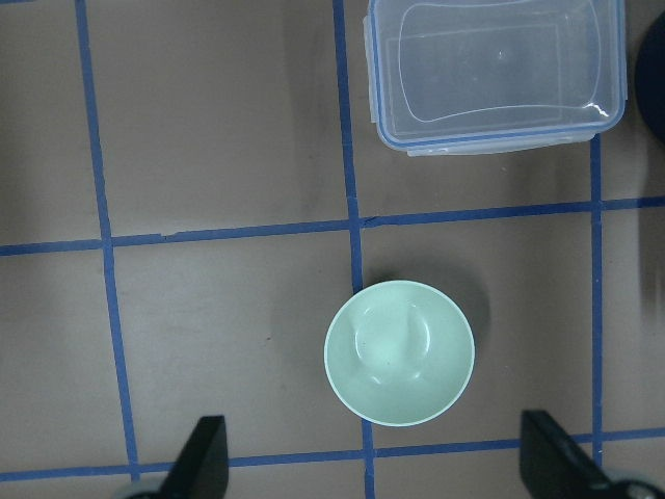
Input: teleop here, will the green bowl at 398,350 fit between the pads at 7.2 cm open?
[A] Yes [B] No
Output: B
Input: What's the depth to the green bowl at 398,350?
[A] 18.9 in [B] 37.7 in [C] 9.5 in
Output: A
